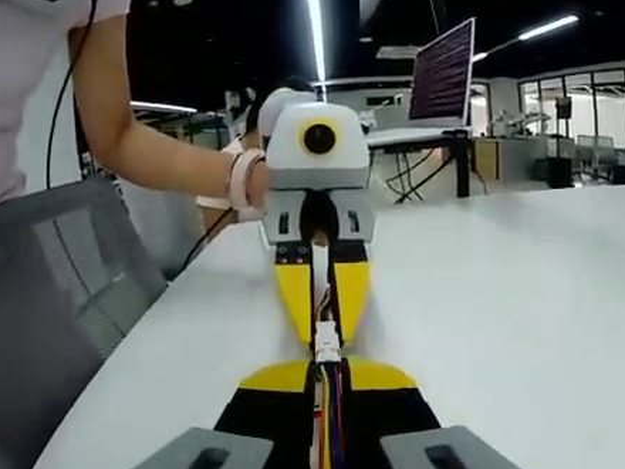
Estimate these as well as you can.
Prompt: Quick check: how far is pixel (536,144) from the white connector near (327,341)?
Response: 543.3 centimeters

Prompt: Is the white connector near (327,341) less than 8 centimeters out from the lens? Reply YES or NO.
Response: NO

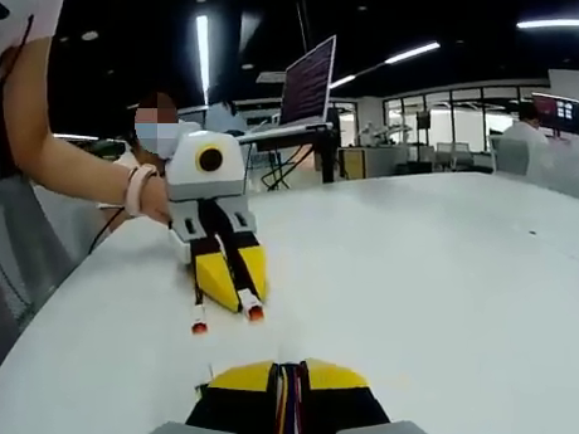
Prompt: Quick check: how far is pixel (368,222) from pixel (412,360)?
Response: 25.1 centimeters

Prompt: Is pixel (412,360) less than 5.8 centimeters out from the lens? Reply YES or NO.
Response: NO

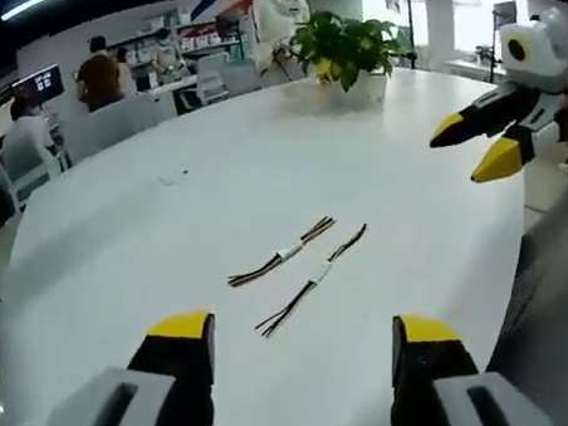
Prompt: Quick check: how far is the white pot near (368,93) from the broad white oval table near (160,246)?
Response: 69.7 centimeters

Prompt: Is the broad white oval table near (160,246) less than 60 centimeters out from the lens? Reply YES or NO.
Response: YES

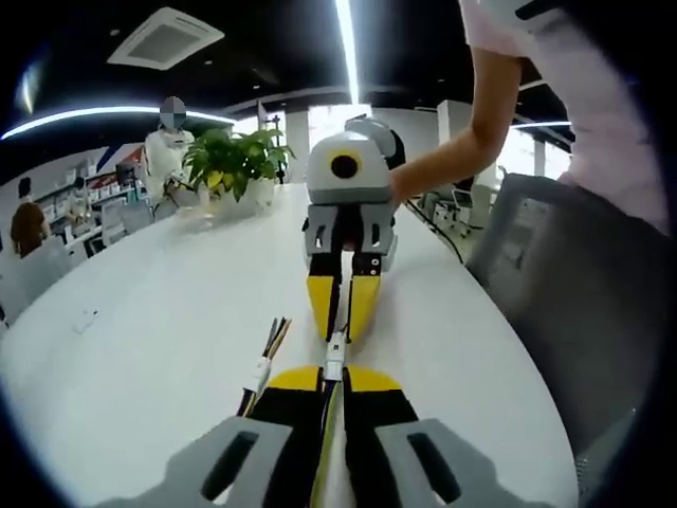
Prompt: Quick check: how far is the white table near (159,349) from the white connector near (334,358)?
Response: 19.5 centimeters

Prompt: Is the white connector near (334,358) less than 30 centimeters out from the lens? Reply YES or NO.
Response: YES

